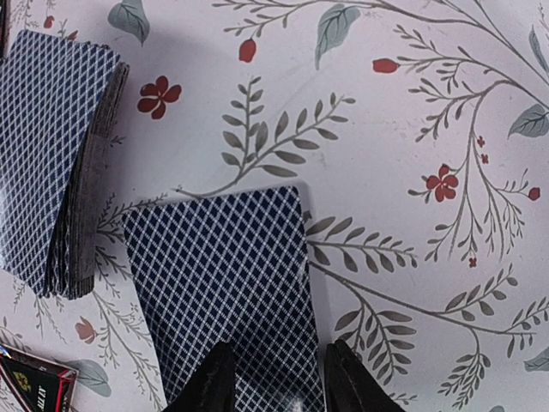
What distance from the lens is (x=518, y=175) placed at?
0.300ft

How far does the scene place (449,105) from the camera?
0.092m

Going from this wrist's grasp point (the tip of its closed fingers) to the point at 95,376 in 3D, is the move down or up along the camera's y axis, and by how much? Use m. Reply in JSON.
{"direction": "down", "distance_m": 0.024}

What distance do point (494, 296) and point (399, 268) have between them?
0.049 m

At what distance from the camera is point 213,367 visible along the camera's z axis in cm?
7.1

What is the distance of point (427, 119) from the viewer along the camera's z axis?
0.305ft

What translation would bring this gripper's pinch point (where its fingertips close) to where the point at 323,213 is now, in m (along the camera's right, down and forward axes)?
(0.014, -0.049, 0.001)

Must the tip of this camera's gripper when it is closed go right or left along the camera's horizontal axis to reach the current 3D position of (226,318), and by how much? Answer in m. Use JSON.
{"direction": "left", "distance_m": 0.017}

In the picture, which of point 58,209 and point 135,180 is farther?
point 135,180

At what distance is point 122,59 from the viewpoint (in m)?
0.097

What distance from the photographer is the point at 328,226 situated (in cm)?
9.4

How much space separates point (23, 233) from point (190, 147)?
67mm

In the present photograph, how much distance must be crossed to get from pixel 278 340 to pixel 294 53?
9.9cm

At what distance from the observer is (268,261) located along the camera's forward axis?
0.092 m

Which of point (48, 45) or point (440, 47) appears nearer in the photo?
point (48, 45)

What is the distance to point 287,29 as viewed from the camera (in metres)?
0.094

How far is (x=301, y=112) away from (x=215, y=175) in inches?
1.39

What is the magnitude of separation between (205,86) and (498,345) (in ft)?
0.525

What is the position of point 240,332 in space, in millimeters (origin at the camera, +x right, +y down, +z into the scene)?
(-12, 43, 91)

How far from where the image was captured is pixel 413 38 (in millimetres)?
93

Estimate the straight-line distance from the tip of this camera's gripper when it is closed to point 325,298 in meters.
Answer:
0.026

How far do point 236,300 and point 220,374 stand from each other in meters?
0.026

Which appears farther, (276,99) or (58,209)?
(276,99)

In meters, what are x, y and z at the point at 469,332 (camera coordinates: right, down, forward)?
(0.078, 0.052, 0.092)

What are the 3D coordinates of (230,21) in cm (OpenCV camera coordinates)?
(-1.7, -6.9, 9.5)
